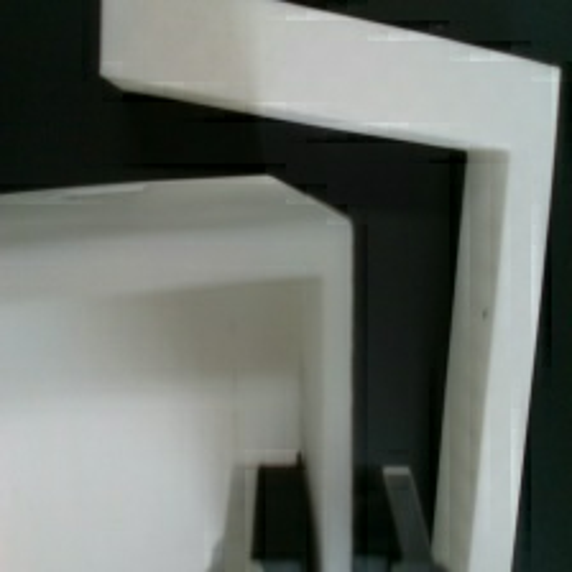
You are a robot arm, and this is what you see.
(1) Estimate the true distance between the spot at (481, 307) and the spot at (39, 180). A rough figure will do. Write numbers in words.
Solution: Eighteen centimetres.
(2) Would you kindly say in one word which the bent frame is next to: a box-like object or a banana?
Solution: Box
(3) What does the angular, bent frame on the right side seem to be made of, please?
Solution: It seems to be made of smooth plastic or painted material.
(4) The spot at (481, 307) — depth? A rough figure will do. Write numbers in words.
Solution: Seventeen centimetres.
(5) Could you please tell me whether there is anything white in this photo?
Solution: Yes, there are large white shapes in the photo.
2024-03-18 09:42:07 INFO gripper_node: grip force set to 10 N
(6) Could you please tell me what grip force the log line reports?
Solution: The log line reports a grip force of 10 N.
